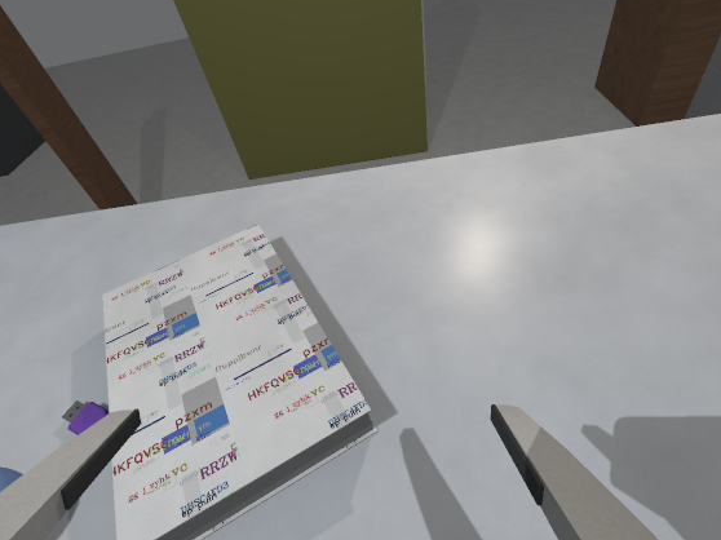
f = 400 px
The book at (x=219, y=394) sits 8.4 inches from the camera.
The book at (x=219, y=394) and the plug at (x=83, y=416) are 3.9 inches apart.
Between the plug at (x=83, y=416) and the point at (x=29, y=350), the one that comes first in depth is the plug at (x=83, y=416).
